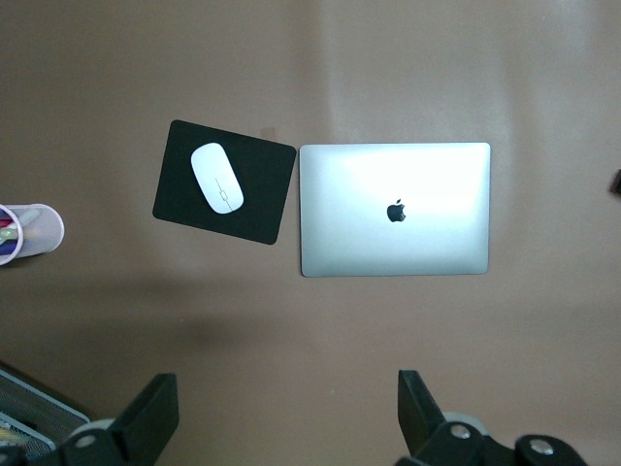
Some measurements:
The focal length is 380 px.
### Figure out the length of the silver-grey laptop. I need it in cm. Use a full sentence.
In the real world, the longest dimension of the silver-grey laptop is about 30.1 cm.

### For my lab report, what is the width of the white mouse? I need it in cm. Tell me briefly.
The white mouse has a width of 5.6 cm.

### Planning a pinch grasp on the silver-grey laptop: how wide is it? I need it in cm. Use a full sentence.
The physical width of the silver-grey laptop comes out to 21.0 cm.

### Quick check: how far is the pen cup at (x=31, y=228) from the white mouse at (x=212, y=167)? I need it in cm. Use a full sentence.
The actual distance between the pen cup at (x=31, y=228) and the white mouse at (x=212, y=167) is close to 28.2 cm.

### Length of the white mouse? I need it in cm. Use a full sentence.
The longest visible dimension of the white mouse is 11.2 cm.

